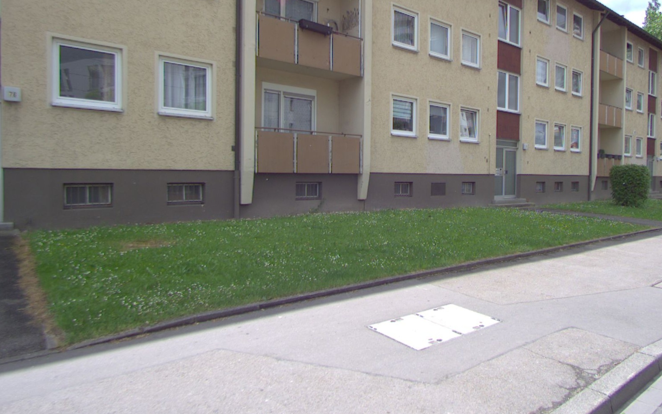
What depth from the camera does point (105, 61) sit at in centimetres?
908

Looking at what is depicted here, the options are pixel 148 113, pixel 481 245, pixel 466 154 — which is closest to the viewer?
pixel 481 245

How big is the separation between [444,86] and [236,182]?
8360mm

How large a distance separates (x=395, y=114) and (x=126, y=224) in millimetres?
8586

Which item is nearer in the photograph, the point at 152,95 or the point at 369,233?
the point at 369,233

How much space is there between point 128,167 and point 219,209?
7.04ft

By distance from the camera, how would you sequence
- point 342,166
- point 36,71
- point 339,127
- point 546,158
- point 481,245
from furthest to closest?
point 546,158 → point 339,127 → point 342,166 → point 36,71 → point 481,245

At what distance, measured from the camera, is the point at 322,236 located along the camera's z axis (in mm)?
7889

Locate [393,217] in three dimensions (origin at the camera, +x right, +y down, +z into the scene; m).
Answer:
(1.52, 0.24, 10.64)

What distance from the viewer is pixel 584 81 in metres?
21.5

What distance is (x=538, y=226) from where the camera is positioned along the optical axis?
406 inches

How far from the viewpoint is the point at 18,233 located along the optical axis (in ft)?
25.9

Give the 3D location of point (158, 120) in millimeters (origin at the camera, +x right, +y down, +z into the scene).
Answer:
(-3703, -1796, 9676)

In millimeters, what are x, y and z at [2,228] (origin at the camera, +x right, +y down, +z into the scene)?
(-5746, 342, 8155)

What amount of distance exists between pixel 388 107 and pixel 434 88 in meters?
2.31

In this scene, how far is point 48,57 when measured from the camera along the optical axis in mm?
8492

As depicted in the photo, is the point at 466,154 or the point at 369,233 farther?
the point at 466,154

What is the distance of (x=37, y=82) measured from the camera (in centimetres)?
839

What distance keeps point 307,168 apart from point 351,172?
168 cm

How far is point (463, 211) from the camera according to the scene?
12.7 metres

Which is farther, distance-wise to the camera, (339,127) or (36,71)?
(339,127)

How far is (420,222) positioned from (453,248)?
2497 mm

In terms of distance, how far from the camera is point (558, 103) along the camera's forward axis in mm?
19929
